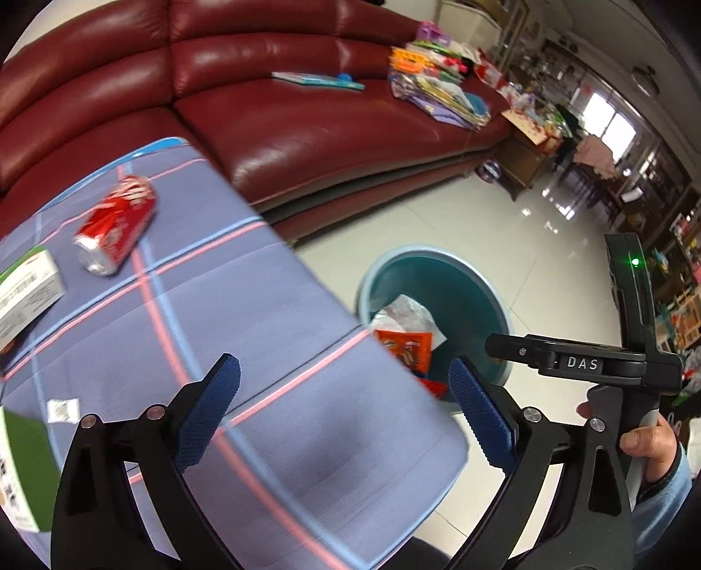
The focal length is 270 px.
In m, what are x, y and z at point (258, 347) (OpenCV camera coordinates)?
(-0.063, 0.047, 0.193)

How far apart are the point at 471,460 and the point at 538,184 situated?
2583mm

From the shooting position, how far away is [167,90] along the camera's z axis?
55.1 centimetres

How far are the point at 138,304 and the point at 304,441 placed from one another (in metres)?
0.177

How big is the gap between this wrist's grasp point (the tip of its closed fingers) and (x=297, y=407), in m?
0.075

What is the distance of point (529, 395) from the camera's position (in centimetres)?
74.5

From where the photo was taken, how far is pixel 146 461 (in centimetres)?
4.3

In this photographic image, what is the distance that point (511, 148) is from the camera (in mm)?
1323

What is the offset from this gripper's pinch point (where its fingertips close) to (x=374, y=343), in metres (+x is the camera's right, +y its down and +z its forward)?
(0.026, 0.013, 0.086)

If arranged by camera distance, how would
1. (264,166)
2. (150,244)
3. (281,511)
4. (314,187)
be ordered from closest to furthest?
(281,511) → (150,244) → (264,166) → (314,187)

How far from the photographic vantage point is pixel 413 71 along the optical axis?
0.937 m

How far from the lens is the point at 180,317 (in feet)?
0.619

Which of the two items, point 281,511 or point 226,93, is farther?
point 226,93

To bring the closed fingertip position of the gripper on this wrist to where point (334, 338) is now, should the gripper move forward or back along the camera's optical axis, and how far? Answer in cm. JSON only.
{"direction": "forward", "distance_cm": 8.1}

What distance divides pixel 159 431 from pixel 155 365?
0.140 m

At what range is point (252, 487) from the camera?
0.443 ft

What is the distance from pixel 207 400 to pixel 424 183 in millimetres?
1117

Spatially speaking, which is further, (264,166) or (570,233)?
(570,233)

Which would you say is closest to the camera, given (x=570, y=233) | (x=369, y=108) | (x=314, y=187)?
(x=314, y=187)

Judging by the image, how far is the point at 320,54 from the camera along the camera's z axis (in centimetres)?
80.9

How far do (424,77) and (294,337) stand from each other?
3.613 feet

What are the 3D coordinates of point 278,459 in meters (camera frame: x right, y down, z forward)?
(-0.044, 0.117, 0.151)

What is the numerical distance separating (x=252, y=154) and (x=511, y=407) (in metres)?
0.538

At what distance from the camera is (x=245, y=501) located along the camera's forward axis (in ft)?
0.418

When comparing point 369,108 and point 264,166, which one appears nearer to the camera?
point 264,166

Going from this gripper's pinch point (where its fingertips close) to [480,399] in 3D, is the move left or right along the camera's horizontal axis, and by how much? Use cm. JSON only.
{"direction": "right", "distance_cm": 4.9}

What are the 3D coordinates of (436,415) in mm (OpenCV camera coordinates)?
(76, 106, 192)
